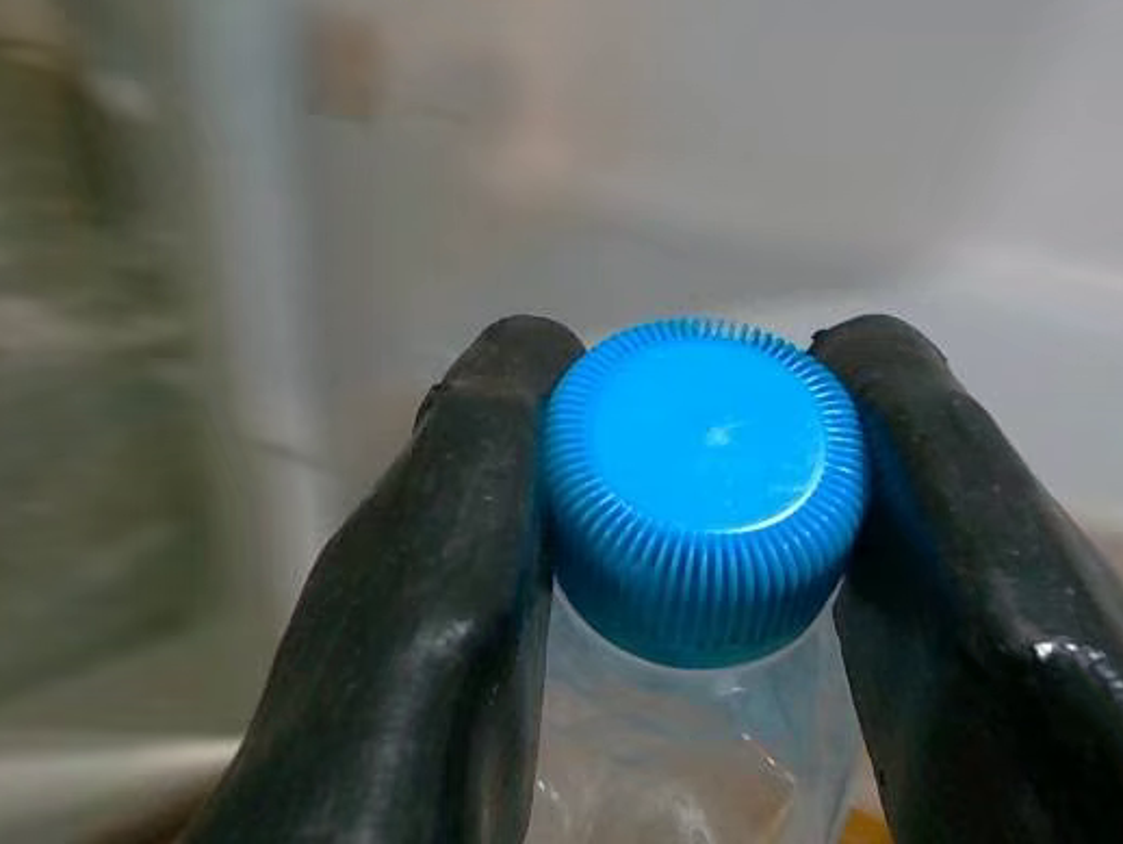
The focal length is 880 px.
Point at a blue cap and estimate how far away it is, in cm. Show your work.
Location: (703, 476)
Edges: (704, 320), (704, 667)
Apparent size = 667 - 320 = 347 px
Actual size ~ 3.1 cm
Depth = focal length * actual size / apparent size = 880 * 3.1 / 347 = 7.9 cm
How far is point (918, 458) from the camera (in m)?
0.069
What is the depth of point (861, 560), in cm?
7.7
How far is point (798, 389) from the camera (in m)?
0.078
